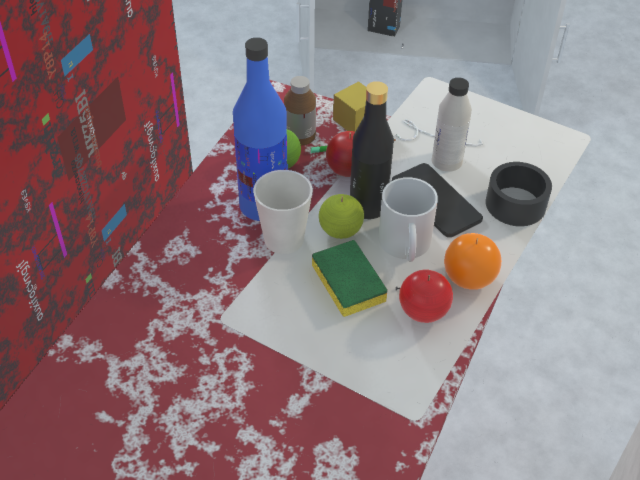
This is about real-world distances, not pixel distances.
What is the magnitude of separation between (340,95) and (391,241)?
1.030 ft

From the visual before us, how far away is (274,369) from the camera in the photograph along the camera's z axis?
122.7 cm

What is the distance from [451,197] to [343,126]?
0.788 ft

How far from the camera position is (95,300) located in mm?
1301

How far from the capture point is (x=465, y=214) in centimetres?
141.3

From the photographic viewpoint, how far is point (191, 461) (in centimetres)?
113.3

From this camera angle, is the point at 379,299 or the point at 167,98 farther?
the point at 167,98

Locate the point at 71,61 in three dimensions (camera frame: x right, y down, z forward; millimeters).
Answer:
(-383, -275, 1412)

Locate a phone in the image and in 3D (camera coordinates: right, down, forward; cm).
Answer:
(449,203), at (20.2, -5.7, 142.9)

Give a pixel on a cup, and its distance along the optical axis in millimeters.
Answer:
(283, 196), 1362 millimeters

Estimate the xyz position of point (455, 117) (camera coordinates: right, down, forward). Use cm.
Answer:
(20.8, -18.8, 140.6)

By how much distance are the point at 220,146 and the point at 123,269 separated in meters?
0.296

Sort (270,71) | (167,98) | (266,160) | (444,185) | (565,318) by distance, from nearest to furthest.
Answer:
1. (266,160)
2. (444,185)
3. (167,98)
4. (565,318)
5. (270,71)

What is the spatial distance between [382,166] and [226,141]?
0.321 meters

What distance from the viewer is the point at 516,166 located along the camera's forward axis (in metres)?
1.432

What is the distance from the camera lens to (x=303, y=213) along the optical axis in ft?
4.278

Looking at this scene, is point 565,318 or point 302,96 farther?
point 565,318

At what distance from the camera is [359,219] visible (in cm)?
135.4

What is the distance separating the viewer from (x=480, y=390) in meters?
2.209
